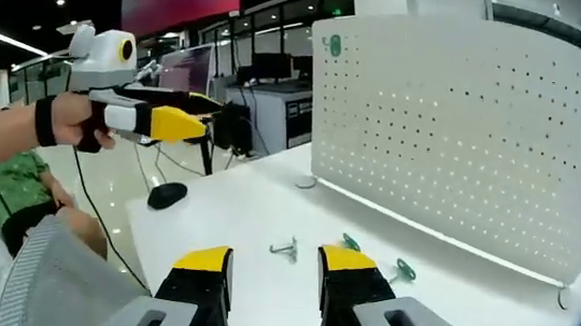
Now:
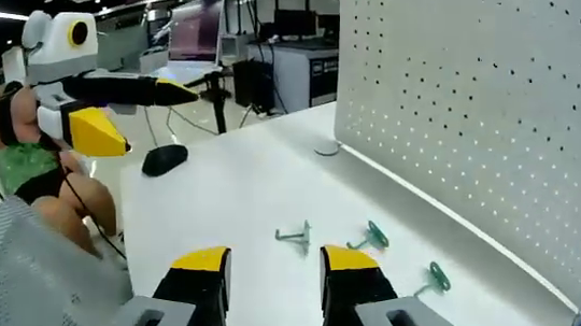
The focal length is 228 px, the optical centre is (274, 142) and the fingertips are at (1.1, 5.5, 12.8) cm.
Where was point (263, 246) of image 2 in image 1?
[258, 259]
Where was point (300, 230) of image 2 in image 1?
[289, 244]
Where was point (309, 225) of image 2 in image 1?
[296, 239]
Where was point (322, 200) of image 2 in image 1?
[303, 222]
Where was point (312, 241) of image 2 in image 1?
[300, 252]
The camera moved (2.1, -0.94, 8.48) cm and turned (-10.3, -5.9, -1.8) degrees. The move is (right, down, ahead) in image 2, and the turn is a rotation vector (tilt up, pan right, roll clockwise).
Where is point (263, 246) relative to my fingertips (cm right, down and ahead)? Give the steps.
In image 1: (258, 259)
Lens distortion: too large to triangulate
Estimated depth ≈ 25.8 cm
Right of the camera ≈ -1.4 cm
Down from the camera ≈ 12.9 cm
Offset = (right, down, depth) - fingertips = (-1.4, 12.9, 25.8) - (1.1, 5.5, 12.8) = (-2.5, 7.4, 13.0) cm
Between the fingers? no
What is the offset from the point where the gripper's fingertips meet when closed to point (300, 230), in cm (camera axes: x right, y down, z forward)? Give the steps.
In image 1: (289, 244)
Lens distortion: too large to triangulate
Estimated depth ≈ 27.8 cm
Right of the camera ≈ 3.4 cm
Down from the camera ≈ 11.5 cm
Offset = (right, down, depth) - fingertips = (3.4, 11.5, 27.8) - (1.1, 5.5, 12.8) = (2.3, 6.0, 15.0) cm
Between the fingers? no
